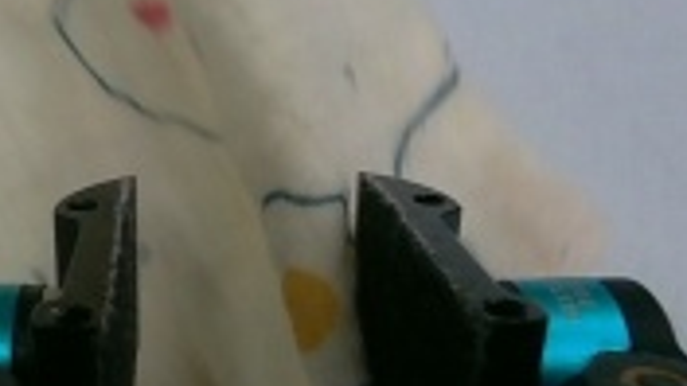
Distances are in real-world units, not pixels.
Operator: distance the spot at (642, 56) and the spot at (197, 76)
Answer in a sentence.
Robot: The spot at (642, 56) and the spot at (197, 76) are 85 mm apart.
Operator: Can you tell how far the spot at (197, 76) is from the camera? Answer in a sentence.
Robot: The spot at (197, 76) lies at roughly 125 mm from the camera.
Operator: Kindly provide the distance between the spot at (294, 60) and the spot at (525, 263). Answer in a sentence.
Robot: From the spot at (294, 60) to the spot at (525, 263) it is 42 mm.
